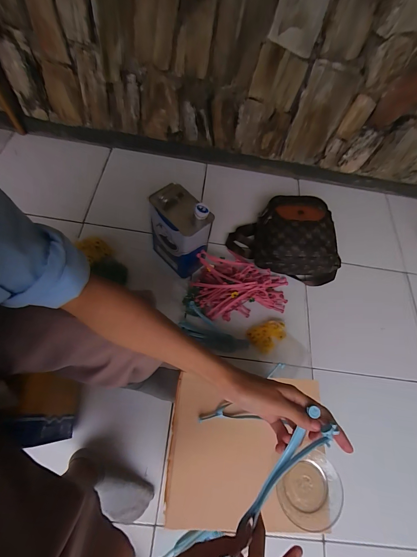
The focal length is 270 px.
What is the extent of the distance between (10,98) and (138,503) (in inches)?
50.92

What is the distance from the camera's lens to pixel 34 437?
1.506 feet

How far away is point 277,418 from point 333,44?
96.5 cm

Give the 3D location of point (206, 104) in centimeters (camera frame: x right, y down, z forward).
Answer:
(-0.6, -58.2, 91.7)

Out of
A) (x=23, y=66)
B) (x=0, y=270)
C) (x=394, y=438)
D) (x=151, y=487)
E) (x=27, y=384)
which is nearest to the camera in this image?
(x=0, y=270)

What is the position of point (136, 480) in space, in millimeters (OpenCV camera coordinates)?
(-168, 473, 618)

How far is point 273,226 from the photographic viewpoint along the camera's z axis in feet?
2.850

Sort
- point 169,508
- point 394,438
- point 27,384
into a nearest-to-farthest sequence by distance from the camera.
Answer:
point 169,508 < point 27,384 < point 394,438

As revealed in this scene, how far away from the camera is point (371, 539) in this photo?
0.636 metres

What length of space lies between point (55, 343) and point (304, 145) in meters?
1.049

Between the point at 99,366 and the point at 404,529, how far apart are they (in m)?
0.847

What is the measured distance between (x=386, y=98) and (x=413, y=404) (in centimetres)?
94.3

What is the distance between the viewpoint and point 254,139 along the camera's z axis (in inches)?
40.43

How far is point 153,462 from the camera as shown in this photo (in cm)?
64.3

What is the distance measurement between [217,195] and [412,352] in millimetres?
897

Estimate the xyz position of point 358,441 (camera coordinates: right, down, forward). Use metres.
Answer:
(0.418, 0.455, 0.749)

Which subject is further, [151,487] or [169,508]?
[151,487]

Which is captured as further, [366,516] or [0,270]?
[366,516]

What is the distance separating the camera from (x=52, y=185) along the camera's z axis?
3.817ft

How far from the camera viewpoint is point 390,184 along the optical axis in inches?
43.87

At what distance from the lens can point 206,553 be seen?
25.8 cm

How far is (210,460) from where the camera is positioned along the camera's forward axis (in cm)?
46.7

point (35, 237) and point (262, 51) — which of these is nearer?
point (35, 237)
